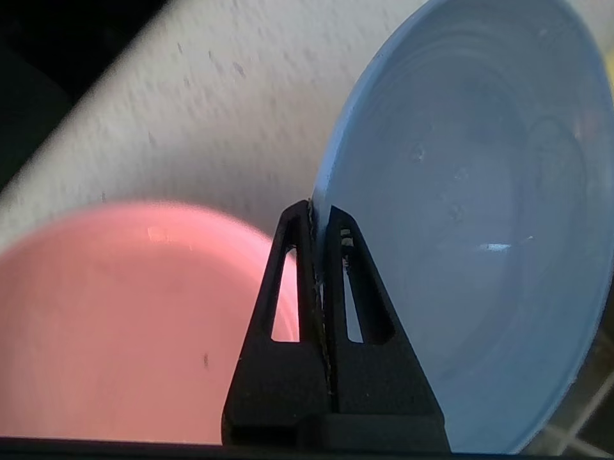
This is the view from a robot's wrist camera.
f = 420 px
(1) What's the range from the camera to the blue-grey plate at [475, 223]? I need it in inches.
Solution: 8.0 in
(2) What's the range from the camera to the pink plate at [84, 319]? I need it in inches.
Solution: 7.8 in
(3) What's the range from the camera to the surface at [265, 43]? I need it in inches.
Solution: 9.2 in
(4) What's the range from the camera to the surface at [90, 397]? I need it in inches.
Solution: 8.1 in
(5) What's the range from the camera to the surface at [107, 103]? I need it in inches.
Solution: 8.1 in
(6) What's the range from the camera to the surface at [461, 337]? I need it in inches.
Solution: 8.2 in
